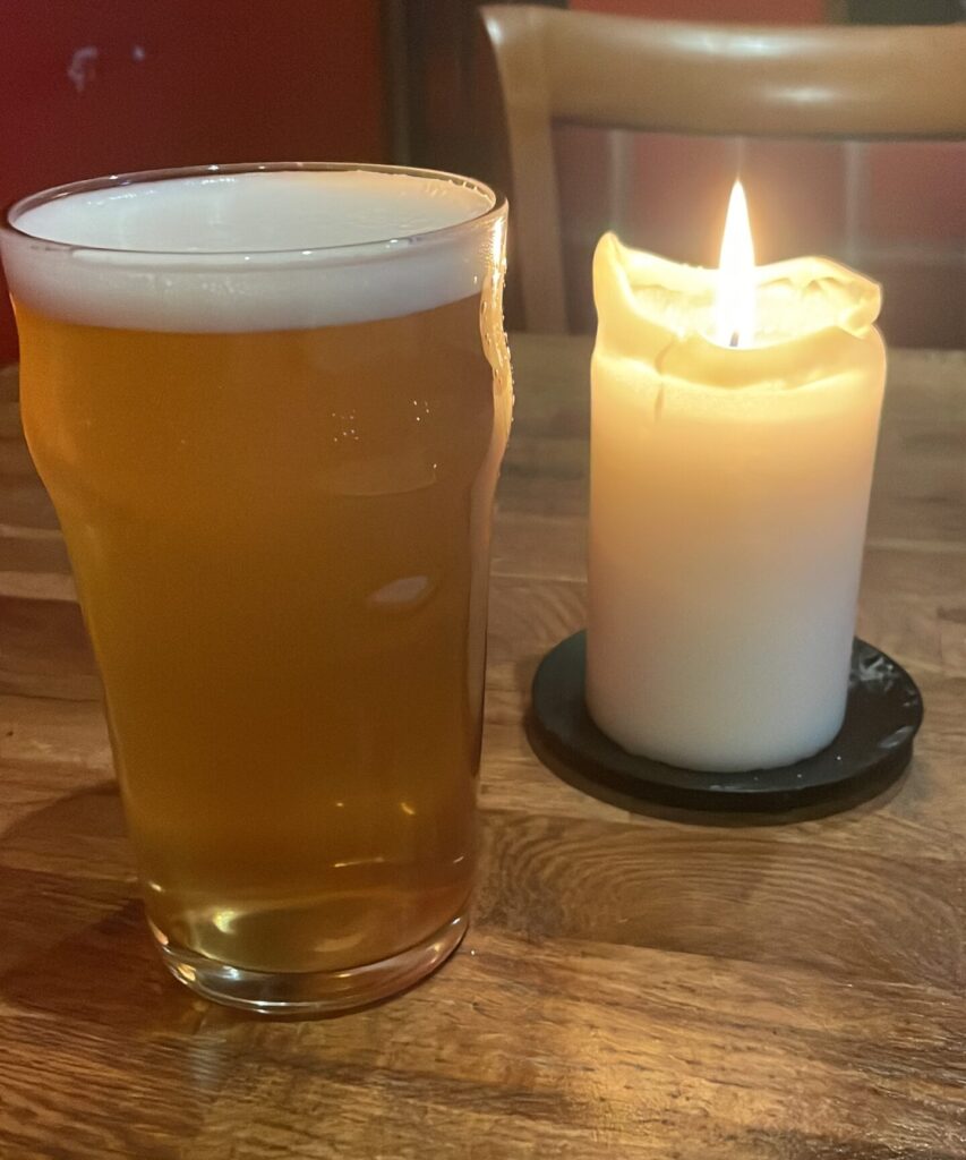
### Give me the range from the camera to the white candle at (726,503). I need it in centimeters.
44.5

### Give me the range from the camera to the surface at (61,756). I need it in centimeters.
48.7

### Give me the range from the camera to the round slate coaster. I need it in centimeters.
45.9

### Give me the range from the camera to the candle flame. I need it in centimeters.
45.3

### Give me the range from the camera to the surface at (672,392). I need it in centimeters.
43.8

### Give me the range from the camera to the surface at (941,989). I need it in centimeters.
40.4

